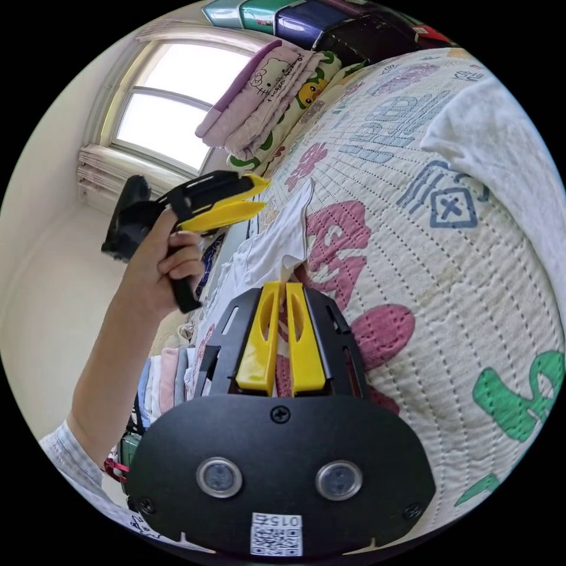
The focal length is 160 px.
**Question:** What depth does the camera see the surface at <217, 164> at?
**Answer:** 1990 millimeters

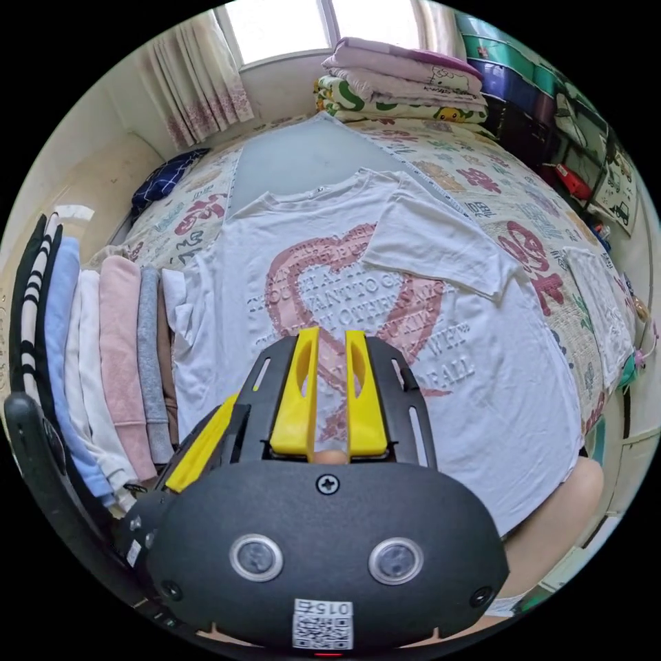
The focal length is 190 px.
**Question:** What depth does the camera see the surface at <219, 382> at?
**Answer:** 526 millimeters

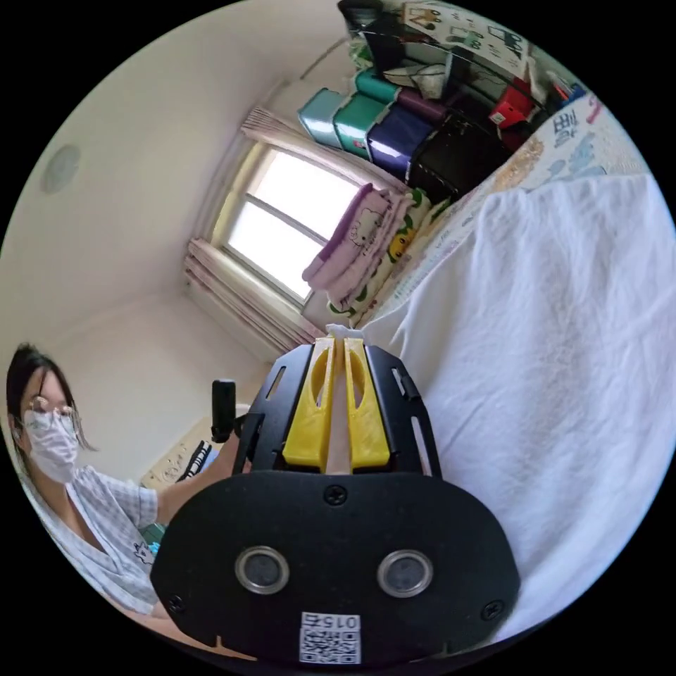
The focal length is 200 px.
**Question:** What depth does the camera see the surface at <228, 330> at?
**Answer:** 4140 millimeters

